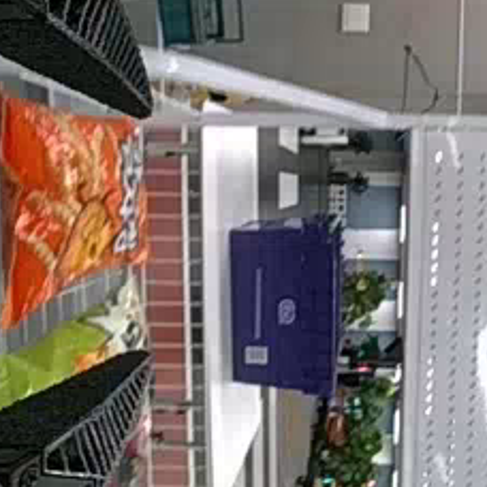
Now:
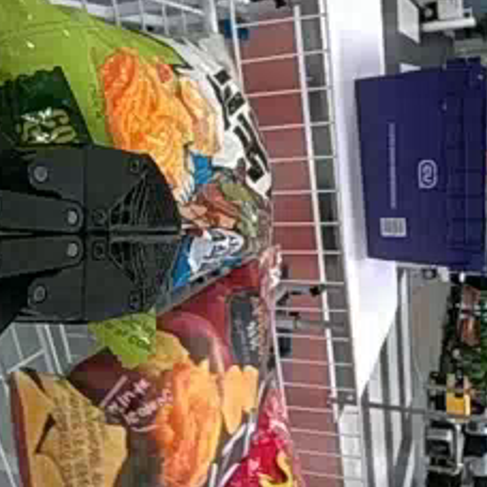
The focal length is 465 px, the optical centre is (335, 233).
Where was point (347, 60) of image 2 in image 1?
[224, 217]
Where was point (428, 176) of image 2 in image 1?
[287, 313]
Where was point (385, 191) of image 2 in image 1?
[250, 323]
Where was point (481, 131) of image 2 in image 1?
[329, 283]
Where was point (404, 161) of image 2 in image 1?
[268, 299]
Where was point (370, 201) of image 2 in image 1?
[237, 331]
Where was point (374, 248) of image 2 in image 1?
[239, 373]
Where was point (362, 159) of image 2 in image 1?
[232, 295]
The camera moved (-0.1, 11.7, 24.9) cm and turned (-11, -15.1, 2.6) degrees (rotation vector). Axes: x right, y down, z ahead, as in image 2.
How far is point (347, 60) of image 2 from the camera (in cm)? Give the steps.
Same point in image 1: (224, 217)
Lens distortion: small
Corrected for the turn = (224, 217) rotated by (11, 15.1, -2.6) degrees = (345, 129)
Shift in y = 129 - 60 = 69 px
Pixels from centre = 129 - 233 = -104 px
Depth = (focal length * move down - pixels from centre * move ahead) / shift = (465 * 11.7 - (-104) * 24.9) / 69 = (5440.5 - (-2589.6)) / 69 = 8030.1 / 69 = 116.4 cm
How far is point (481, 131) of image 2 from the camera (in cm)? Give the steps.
Same point in image 1: (329, 283)
Lens distortion: small
Corrected for the turn = (329, 283) rotated by (11, 15.1, -2.6) degrees = (455, 190)
Shift in y = 190 - 131 = 59 px
Pixels from centre = 190 - 233 = -43 px
Depth = (focal length * move down - pixels from centre * move ahead) / shift = (465 * 11.7 - (-43) * 24.9) / 59 = (5440.5 - (-1070.7)) / 59 = 6511.2 / 59 = 110.4 cm
